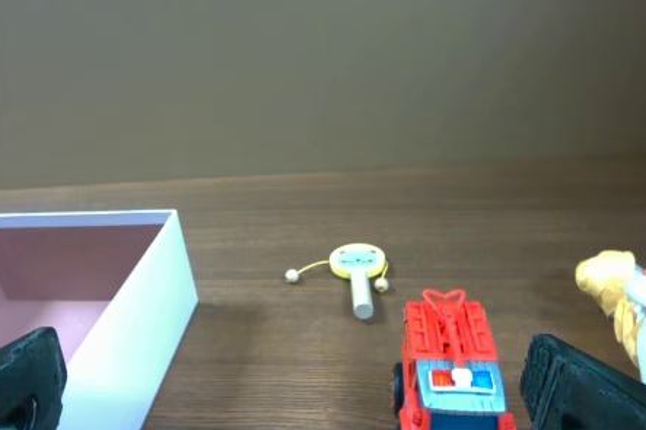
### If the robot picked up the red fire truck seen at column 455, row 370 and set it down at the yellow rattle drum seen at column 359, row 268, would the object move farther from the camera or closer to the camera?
farther

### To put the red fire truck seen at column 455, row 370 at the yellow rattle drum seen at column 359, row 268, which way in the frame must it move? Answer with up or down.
up

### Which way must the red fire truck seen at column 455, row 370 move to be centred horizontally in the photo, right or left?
left

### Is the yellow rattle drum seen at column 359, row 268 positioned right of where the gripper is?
yes

